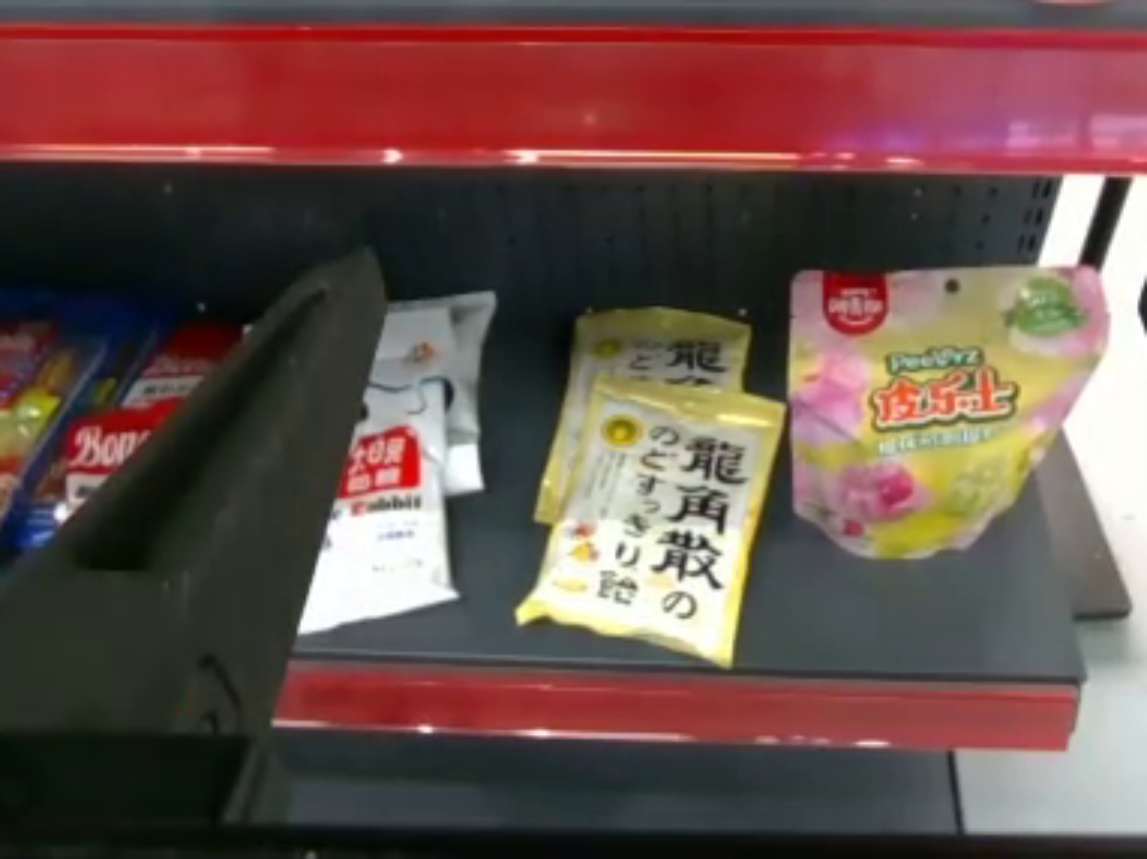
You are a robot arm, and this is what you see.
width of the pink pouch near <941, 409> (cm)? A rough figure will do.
16 centimetres
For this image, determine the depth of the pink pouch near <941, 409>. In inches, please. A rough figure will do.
22 inches
